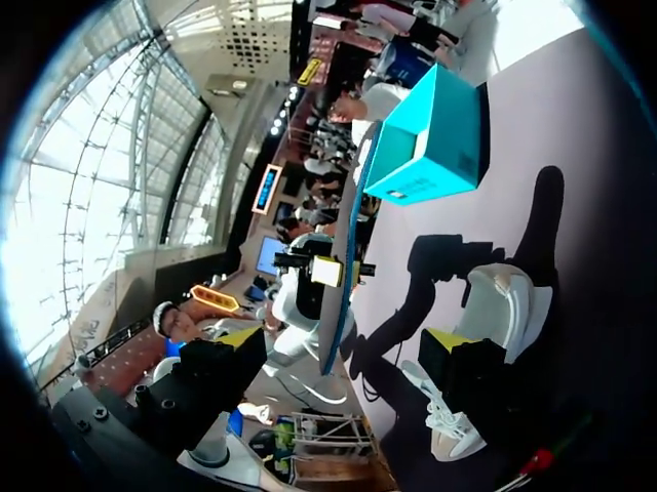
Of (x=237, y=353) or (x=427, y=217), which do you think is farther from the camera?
(x=427, y=217)

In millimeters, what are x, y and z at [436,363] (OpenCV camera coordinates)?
(43, 51, 83)

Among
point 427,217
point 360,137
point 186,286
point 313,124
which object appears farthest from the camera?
point 186,286

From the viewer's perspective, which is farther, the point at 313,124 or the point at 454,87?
the point at 313,124

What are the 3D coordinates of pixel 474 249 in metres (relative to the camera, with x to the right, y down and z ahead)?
(0.241, -0.005, 0.343)

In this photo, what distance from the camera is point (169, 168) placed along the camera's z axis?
3.86 m

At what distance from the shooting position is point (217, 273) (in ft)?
20.64

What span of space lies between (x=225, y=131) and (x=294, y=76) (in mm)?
2617

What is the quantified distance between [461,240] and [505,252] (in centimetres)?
12.1

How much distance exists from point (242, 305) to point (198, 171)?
13.166 ft

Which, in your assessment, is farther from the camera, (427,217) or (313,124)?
(313,124)

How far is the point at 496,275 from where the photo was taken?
17.8 cm

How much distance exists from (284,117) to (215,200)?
338.7cm

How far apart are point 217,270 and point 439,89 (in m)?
7.50

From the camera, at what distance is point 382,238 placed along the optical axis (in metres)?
0.81

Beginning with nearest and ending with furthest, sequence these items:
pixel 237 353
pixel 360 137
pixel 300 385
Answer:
pixel 237 353 → pixel 300 385 → pixel 360 137

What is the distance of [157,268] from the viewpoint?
12.718 feet

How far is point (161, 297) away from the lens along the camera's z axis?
392.2cm

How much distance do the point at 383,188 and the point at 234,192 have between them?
6999 mm

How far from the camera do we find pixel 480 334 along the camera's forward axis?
0.650 ft

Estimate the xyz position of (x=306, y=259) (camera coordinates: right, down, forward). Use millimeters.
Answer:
(-47, 10, 277)

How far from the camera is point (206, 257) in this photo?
5.81m

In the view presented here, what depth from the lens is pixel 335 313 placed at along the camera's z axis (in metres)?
0.18
